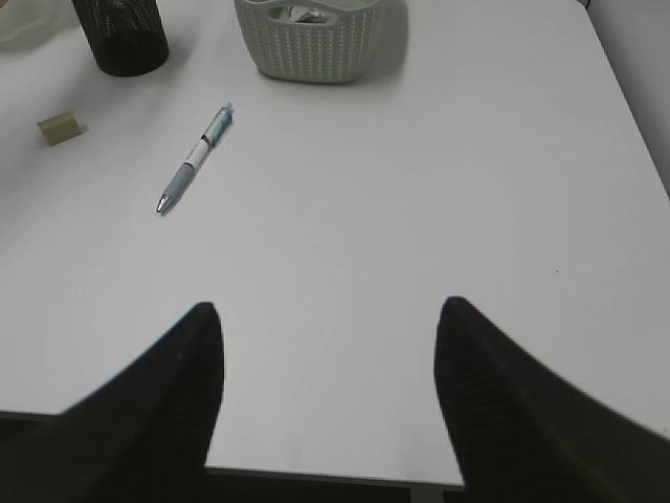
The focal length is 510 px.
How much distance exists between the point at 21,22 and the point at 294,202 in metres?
0.415

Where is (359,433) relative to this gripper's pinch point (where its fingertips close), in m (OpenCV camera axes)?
(0.015, 0.101, 0.203)

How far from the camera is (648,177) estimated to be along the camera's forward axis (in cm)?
46.1

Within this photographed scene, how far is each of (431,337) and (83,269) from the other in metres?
0.268

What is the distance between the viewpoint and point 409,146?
1.589 feet

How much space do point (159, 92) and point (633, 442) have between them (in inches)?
21.27

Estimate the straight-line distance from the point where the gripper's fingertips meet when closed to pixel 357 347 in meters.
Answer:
0.244

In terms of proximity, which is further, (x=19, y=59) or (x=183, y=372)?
(x=19, y=59)

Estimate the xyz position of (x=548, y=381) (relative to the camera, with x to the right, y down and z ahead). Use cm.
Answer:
(3.4, 2.4, 8.4)

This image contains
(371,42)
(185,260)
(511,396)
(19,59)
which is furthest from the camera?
(19,59)

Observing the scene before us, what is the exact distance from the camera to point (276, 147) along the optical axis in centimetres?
48.2

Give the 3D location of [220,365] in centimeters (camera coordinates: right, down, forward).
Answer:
(-2.7, 3.0, 11.7)

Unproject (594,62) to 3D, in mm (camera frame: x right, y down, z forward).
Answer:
(280, -185, 565)

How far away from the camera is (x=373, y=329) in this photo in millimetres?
367

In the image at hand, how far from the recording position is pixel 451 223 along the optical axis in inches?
16.82

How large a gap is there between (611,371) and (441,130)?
257 mm

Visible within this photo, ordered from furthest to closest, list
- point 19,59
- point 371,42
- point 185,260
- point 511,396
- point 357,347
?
point 19,59 > point 371,42 > point 185,260 > point 357,347 > point 511,396

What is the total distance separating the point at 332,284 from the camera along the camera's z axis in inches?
15.36

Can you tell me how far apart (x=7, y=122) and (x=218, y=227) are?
25.5 cm

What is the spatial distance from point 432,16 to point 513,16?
0.096 metres

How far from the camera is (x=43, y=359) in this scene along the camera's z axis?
1.154 feet

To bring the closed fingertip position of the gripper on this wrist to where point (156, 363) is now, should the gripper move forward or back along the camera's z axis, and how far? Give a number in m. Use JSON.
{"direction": "back", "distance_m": 0.031}

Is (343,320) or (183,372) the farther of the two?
(343,320)

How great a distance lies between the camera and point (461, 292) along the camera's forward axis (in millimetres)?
386

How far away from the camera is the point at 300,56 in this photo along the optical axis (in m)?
0.506

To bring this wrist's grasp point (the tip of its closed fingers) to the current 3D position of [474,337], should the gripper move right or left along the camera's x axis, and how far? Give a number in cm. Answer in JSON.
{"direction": "right", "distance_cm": 2.7}

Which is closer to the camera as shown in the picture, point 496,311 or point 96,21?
point 496,311
